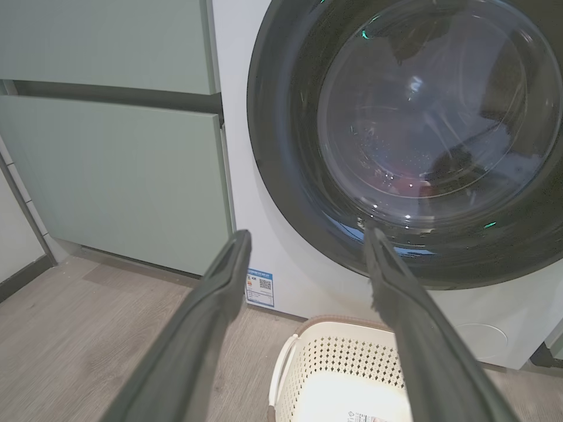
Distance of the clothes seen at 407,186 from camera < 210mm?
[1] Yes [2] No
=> 2
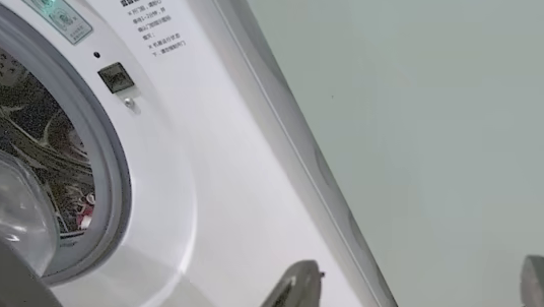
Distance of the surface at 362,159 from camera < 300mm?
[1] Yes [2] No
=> 2
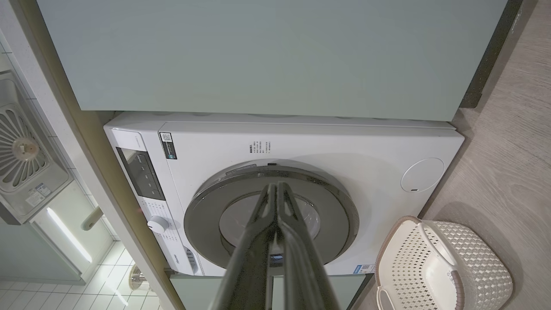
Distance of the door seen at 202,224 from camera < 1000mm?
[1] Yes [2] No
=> 1
